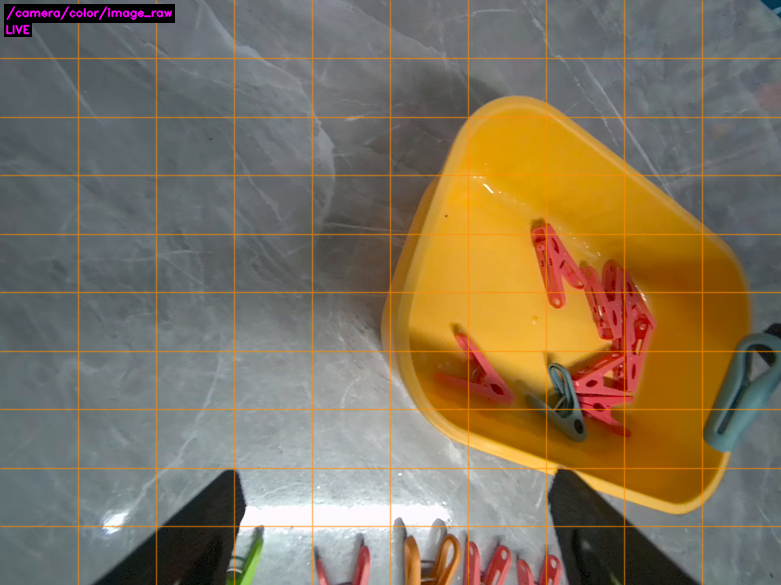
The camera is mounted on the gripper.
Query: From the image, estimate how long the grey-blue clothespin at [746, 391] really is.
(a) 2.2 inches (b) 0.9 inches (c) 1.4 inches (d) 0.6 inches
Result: a
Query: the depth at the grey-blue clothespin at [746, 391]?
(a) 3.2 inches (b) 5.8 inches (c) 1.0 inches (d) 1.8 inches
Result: b
